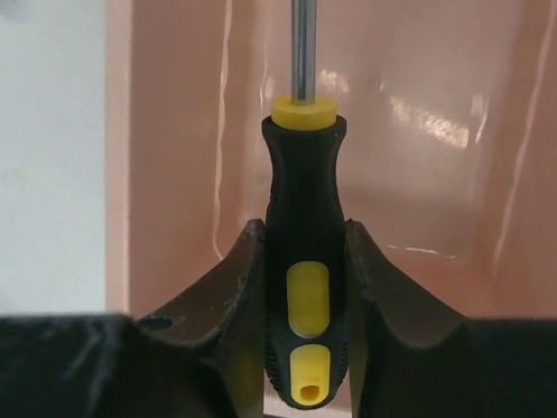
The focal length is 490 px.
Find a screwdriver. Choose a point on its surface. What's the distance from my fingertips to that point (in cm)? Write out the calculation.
Where the fingertips would meet: pixel (310, 230), depth ≈ 14.9 cm
Screwdriver: pixel (305, 128), depth ≈ 12.6 cm
Ahead = object depth − fingertip depth = 12.6 − 14.9 = -2.3 cm
Right of the fingertips ≈ -0.1 cm
Down from the fingertips ≈ -2.9 cm
Distance = √(ahead² + right² + down²) = √((-2.3)² + (-0.1)² + (-2.9)²) = 3.7 cm
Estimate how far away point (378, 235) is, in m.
0.347
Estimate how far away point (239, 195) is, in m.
0.346
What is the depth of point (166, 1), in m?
0.208
